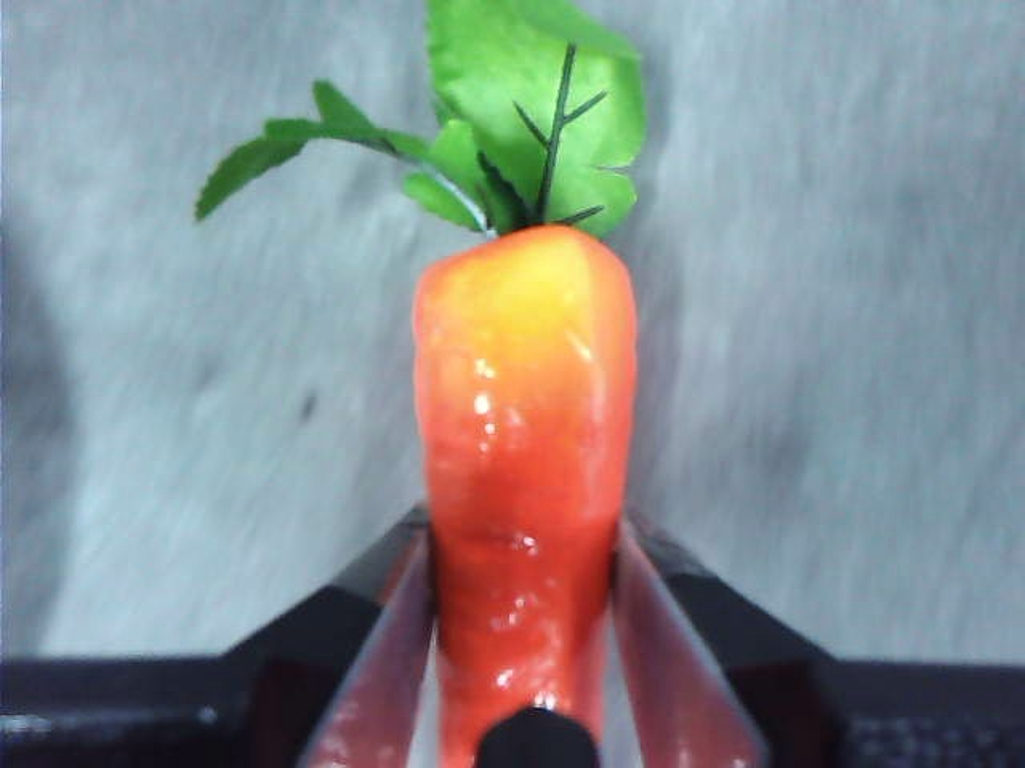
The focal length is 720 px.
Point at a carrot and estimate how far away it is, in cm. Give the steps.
Position in the image: (524, 316)
Opposite edges: (430, 496), (620, 496)
Size in pixels = 620 - 430 = 190 px
Physical size ≈ 3.0 cm
Depth = focal length * physical size / size in pixels = 720 * 3.0 / 190 = 11.4 cm
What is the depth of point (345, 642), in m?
0.08
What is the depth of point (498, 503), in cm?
11.0
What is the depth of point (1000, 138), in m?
0.15
